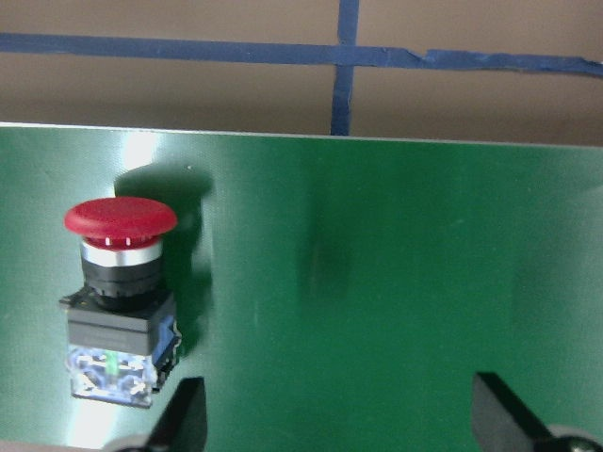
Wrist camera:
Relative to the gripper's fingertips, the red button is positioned 8 cm to the left, 6 cm up and 1 cm forward.
